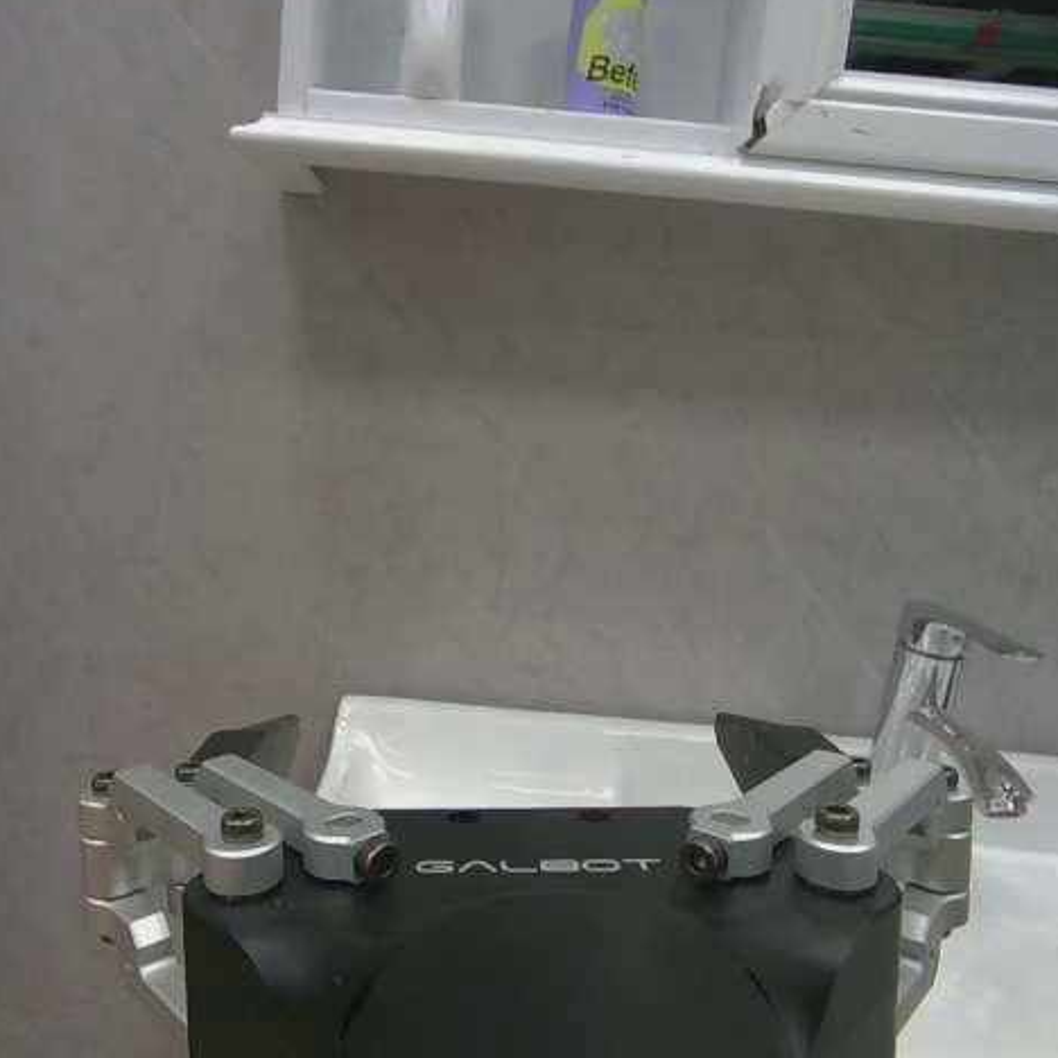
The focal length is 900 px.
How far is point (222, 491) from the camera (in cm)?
65.7
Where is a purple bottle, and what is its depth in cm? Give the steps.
Pixel: (606, 30)
Endpoints: (570, 38), (640, 45)
Size in pixels = √((640 - 570)² + (45 - 38)²) = 70 px
True size ≈ 4.2 cm
Distance = focal length × true size / size in pixels = 900 × 4.2 / 70 = 54.0 cm
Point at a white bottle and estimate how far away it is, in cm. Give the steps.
Pixel: (430, 73)
Endpoints: (405, 34), (461, 36)
Size in pixels = √((461 - 405)² + (36 - 34)²) = 56 px
True size ≈ 3.3 cm
Distance = focal length × true size / size in pixels = 900 × 3.3 / 56 = 53.0 cm
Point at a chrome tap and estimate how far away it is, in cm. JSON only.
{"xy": [923, 686], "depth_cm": 57.4}
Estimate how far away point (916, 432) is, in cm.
63.9
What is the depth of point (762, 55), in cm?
49.7
